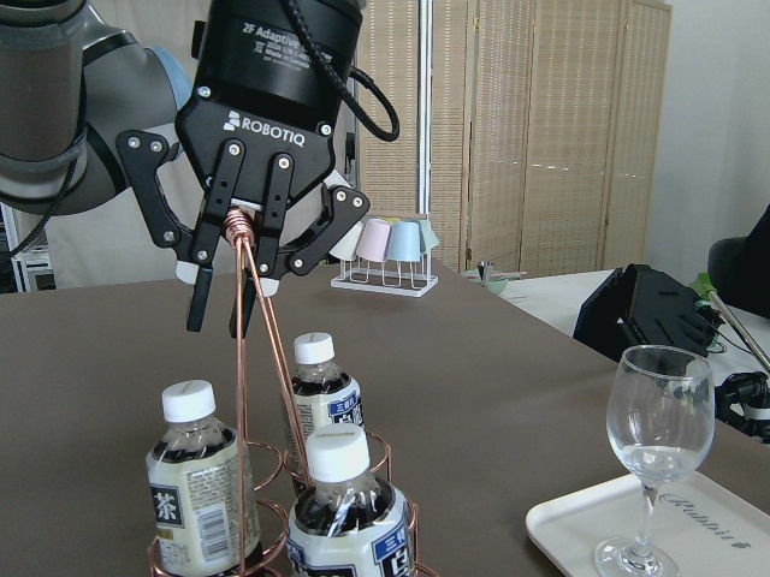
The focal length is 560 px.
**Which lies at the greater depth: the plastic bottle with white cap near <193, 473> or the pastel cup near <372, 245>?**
The pastel cup

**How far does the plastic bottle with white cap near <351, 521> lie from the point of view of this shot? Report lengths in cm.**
Roughly 32.7 cm

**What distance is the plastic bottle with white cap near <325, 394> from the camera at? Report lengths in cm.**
Roughly 43.2 cm

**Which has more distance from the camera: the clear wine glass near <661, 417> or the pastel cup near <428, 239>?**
The pastel cup

